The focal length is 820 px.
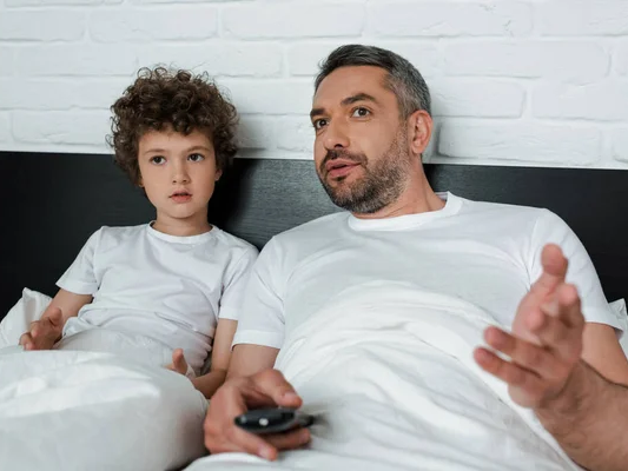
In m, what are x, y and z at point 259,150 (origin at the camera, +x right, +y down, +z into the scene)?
(-0.13, -0.20, 1.91)

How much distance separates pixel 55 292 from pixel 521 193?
1.13 metres

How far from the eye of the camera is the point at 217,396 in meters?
1.09

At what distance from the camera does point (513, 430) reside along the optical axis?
1.13m

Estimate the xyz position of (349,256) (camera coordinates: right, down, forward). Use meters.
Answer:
(0.06, 0.04, 1.49)

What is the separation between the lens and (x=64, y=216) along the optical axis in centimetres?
200

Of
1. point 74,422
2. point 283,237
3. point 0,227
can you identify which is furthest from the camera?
point 0,227

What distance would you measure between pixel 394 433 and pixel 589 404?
0.25 meters

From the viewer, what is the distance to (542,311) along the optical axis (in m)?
0.78

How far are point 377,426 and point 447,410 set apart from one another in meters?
0.10

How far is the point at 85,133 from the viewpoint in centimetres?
205

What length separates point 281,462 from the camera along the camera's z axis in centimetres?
101

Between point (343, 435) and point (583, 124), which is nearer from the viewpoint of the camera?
point (343, 435)

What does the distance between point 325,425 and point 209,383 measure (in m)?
0.47

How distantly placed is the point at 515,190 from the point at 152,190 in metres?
0.75

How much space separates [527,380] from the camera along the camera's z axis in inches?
32.3

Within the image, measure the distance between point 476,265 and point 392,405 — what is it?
371mm

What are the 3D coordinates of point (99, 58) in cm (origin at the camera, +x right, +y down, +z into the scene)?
(-53, -44, 203)

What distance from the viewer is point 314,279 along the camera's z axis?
1.49 meters

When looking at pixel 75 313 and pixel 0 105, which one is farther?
pixel 0 105

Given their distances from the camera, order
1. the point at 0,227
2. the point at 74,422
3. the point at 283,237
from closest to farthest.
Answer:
the point at 74,422
the point at 283,237
the point at 0,227

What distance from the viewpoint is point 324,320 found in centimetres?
134

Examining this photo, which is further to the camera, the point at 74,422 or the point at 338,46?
the point at 338,46
